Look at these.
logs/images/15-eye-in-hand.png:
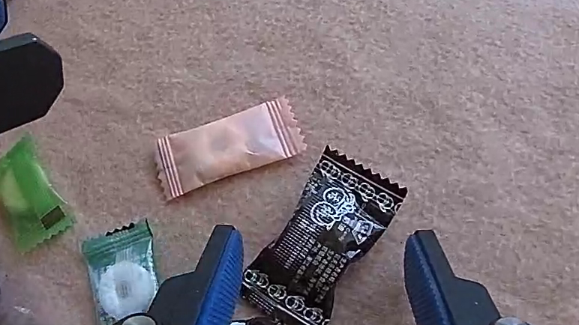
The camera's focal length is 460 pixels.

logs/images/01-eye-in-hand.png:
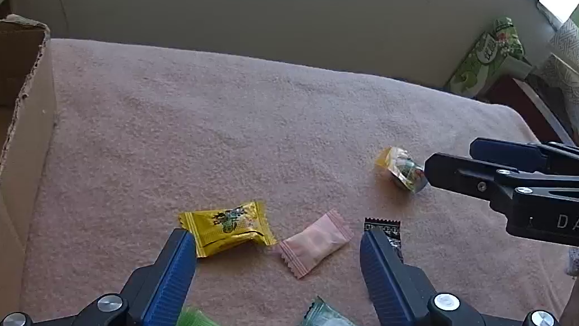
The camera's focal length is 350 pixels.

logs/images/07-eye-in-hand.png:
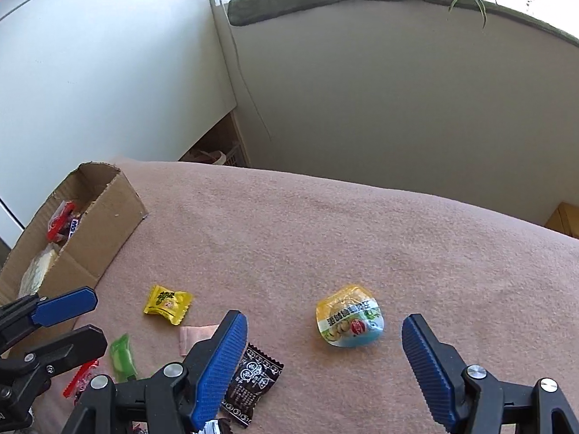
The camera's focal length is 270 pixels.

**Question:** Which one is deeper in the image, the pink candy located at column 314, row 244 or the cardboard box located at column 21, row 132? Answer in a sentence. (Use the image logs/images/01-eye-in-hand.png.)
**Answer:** Ranking the cardboard box located at column 21, row 132 and the pink candy located at column 314, row 244 by depth, the farther comes out as the pink candy.

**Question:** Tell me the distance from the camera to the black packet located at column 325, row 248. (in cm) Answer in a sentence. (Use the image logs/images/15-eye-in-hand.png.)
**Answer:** The camera sees the black packet located at column 325, row 248 at a depth of 12.6 cm.

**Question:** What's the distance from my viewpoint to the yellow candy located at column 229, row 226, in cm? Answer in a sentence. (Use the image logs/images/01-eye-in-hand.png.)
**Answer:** The z-distance from the camera to the yellow candy located at column 229, row 226 is 17.1 cm.

